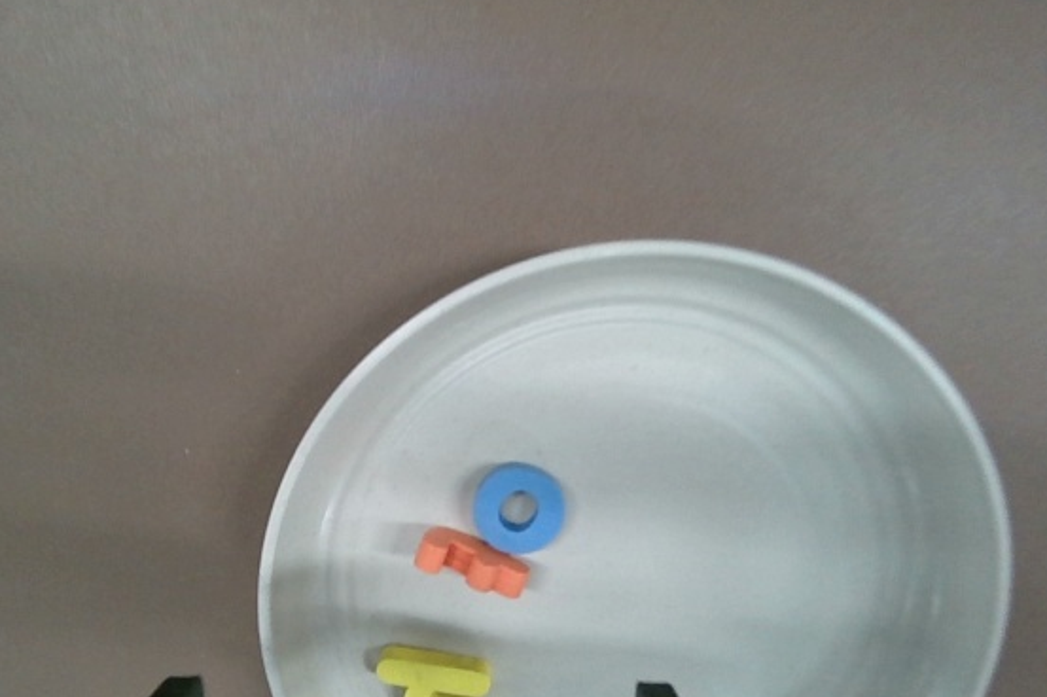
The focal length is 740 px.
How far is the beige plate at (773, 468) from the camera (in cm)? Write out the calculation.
True span ~ 19.4 cm
Edge pixels: (260, 629), (1001, 488)
Span in the image = sqrt((1001 - 260)**2 + (629 - 488)**2) = 754 px
Depth = focal length * true span / span in the image = 740 * 19.4 / 754 = 19.0 cm
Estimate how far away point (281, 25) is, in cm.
18.4
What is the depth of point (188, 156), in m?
0.191
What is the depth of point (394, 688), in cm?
22.1
